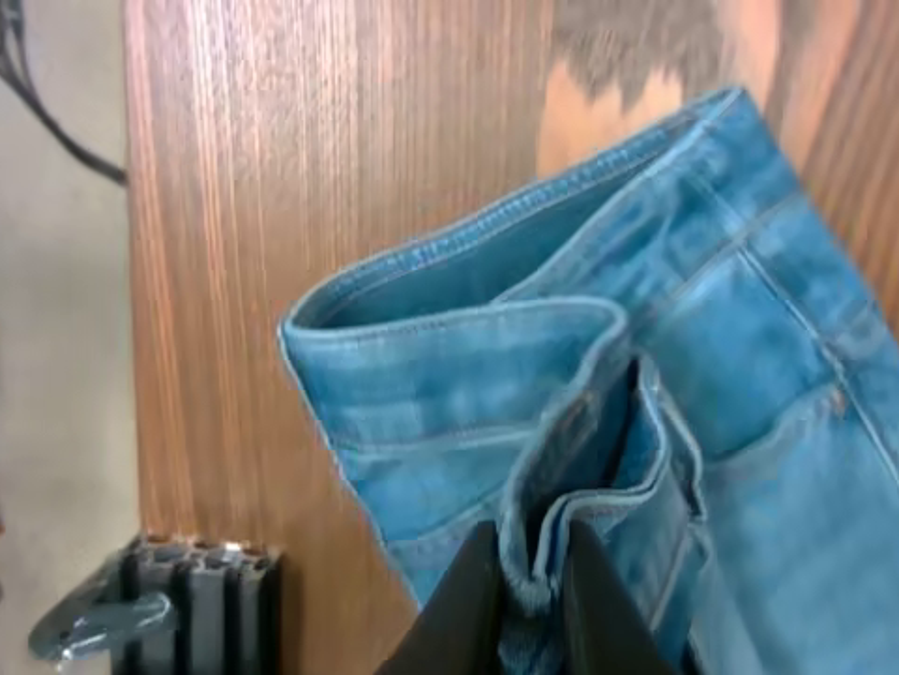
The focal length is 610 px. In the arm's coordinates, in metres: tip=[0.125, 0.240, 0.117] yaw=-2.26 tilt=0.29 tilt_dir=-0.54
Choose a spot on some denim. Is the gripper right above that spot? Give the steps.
Denim: pixel (577, 317)
Spot straight below the gripper: (552, 373)
Gap right in the image: about 0.008 m
Gap up in the image: about 0.025 m
Image right, in the arm's axes = (cos(yaw), sin(yaw)) = (cos(-2.26), sin(-2.26)) = (-0.636, -0.772)
Image up, in the arm's axes = (-sin(yaw), cos(yaw)) = (0.772, -0.636)
Move = gap right * image right + gap up * image up = 0.008 * (-0.636, -0.772) + 0.025 * (0.772, -0.636) = (0.014, -0.022) m
New position = tip + move = (0.125, 0.240) + (0.014, -0.022) = (0.139, 0.218) m
Length of the move = sqrt(0.014^2 + (-0.022)^2) = 0.026 m
Lined up (within 0.02 m)? 0.026 >= 0.02, so no
